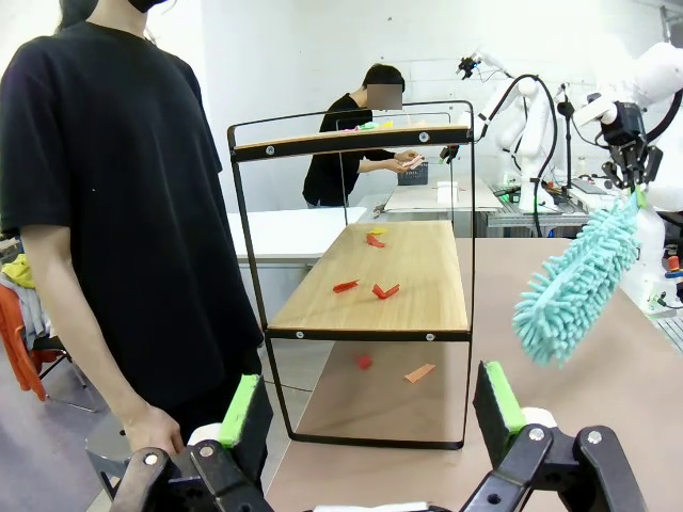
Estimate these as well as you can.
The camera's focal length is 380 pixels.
**Question:** is there a shelf here
Reply YES or NO.
**Answer:** YES

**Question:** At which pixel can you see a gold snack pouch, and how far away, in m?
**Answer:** no gold snack pouch visible

